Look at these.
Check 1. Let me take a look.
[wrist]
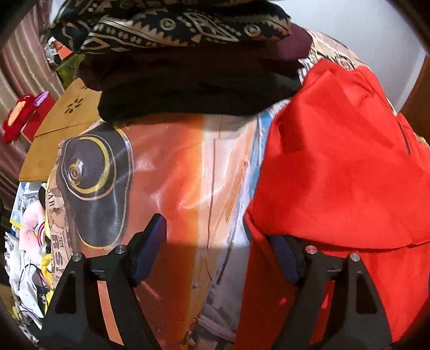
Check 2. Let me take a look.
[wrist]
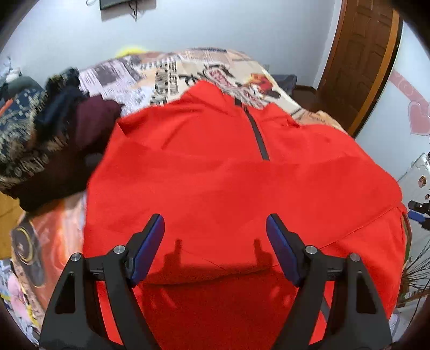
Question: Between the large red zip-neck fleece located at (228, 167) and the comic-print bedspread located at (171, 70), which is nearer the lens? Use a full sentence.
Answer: Of the comic-print bedspread located at (171, 70) and the large red zip-neck fleece located at (228, 167), the lower depth value goes to the large red zip-neck fleece.

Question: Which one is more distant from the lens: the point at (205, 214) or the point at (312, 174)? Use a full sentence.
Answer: Comparing how far the point at (205, 214) and the point at (312, 174) are from the camera, the farther is the point at (312, 174).

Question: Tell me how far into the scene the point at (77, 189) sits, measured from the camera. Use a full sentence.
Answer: The range from the camera to the point at (77, 189) is 0.201 m.

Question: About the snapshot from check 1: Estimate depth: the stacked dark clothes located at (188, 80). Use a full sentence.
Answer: The z-distance from the camera to the stacked dark clothes located at (188, 80) is 0.139 m.

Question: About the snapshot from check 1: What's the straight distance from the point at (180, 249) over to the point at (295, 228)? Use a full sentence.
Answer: The direct distance between the point at (180, 249) and the point at (295, 228) works out to 0.085 m.

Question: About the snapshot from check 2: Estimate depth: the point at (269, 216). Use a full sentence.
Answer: From the lens, the point at (269, 216) is about 0.107 m away.

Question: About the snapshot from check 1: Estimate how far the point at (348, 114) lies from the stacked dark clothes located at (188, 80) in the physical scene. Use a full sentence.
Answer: The direct distance between the stacked dark clothes located at (188, 80) and the point at (348, 114) works out to 0.172 m.

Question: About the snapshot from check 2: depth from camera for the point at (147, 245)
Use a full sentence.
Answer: The point at (147, 245) has a depth from the camera of 0.081 m.

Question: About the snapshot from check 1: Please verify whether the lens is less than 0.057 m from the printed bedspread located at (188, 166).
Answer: no

